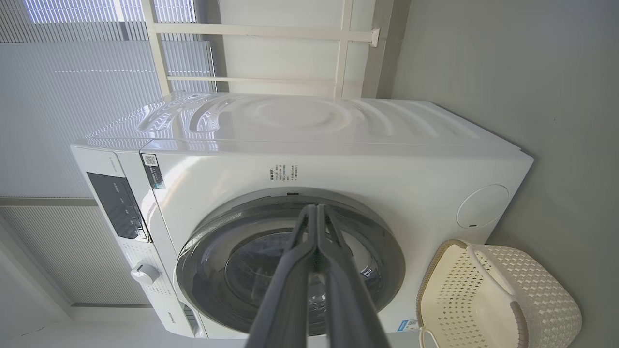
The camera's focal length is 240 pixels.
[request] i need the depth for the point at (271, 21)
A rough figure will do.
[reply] 99cm
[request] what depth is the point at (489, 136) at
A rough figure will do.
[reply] 48cm
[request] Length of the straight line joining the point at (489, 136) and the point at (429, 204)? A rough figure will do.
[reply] 20cm
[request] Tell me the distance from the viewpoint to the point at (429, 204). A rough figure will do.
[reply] 45cm
